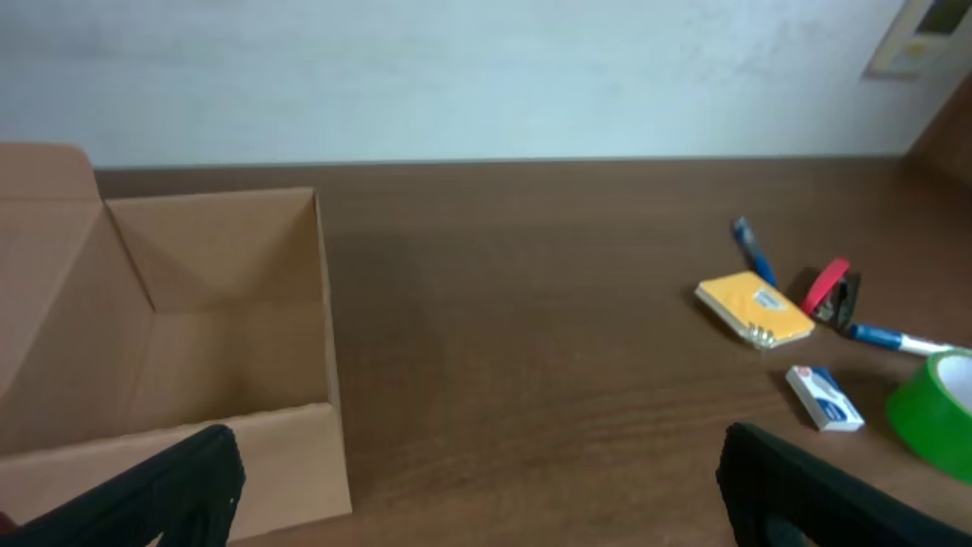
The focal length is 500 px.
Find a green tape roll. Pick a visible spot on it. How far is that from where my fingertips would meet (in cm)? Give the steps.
Where the fingertips would meet: at (482, 449), depth ≈ 9.5 cm
Green tape roll: at (930, 404), depth ≈ 35.7 cm
Forward = object depth − fingertip depth = 35.7 − 9.5 = 26.2 cm
Right of the fingertips ≈ 32.5 cm
Down from the fingertips ≈ 6.2 cm
Straight-line distance = √(forward² + right² + down²) = √(26.2² + 32.5² + 6.2²) = 42.2 cm
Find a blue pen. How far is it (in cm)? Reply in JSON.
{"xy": [744, 234], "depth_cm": 57.3}
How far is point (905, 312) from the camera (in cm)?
50.2
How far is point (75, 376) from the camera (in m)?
0.263
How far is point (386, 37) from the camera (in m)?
0.522
